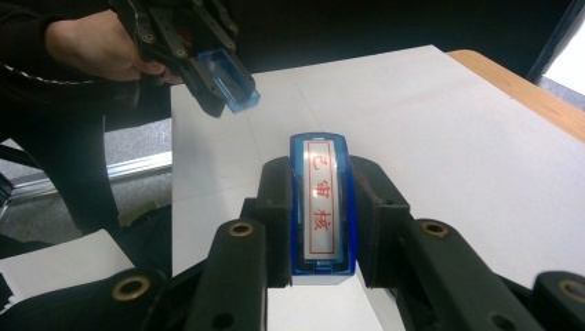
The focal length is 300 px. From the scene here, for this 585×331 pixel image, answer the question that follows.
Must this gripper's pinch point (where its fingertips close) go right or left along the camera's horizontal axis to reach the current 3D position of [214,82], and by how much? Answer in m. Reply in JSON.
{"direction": "left", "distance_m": 0.062}

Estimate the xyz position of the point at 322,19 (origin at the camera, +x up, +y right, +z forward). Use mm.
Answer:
(446, 95, 911)

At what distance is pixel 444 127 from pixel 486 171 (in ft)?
0.275

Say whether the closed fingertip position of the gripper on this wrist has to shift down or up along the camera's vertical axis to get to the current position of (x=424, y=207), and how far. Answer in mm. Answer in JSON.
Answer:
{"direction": "down", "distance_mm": 35}

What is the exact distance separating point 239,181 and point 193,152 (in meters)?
0.082

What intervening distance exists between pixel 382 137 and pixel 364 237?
331 mm

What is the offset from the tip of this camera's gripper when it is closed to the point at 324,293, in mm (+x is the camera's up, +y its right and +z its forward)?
(-98, 19, 138)

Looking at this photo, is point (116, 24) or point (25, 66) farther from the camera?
point (25, 66)

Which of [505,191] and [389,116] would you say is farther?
[389,116]

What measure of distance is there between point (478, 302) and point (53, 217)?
5.204 ft

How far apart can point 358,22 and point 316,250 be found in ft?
3.334

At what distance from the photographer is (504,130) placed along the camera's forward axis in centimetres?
39.2

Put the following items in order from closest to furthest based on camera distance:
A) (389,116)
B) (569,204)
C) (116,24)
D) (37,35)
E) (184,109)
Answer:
(116,24), (37,35), (569,204), (389,116), (184,109)

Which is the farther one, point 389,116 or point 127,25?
point 389,116

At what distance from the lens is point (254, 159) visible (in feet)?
1.215

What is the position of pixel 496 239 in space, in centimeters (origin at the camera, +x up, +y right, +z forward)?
(-6.9, 19.3, 27.9)

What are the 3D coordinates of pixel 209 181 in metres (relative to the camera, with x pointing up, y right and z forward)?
(-0.018, -0.095, 0.347)

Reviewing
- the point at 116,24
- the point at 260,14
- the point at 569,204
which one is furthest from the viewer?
the point at 260,14

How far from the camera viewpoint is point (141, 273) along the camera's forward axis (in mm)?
62

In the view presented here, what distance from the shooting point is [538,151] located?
36.2 centimetres

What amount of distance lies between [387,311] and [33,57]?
0.390m

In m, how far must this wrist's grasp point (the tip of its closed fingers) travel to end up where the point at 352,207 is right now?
0.028

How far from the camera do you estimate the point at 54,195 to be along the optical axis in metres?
1.327

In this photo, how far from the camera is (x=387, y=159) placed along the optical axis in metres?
0.361

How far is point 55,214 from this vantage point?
1253mm

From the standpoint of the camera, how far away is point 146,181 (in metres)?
1.387

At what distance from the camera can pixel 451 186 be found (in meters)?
0.328
